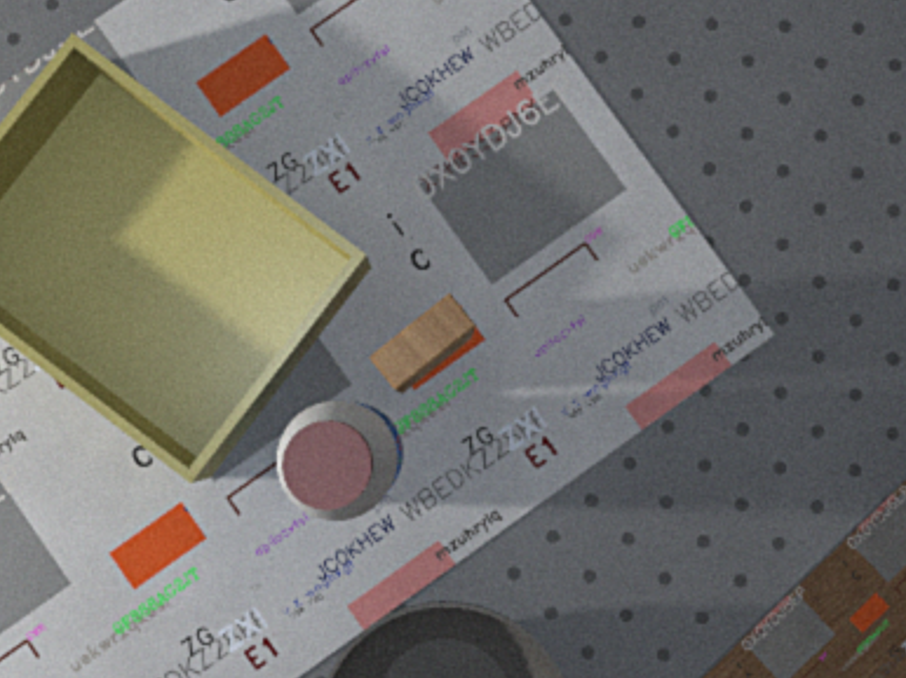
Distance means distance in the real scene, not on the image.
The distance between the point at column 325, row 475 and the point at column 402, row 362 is 0.065 meters.
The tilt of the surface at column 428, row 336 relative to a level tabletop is 0°.
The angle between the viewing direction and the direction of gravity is 4°.
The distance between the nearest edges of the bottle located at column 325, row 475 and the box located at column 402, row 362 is 0.011 meters.
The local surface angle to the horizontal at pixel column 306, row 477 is 0°.
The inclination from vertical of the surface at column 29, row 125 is 1°.
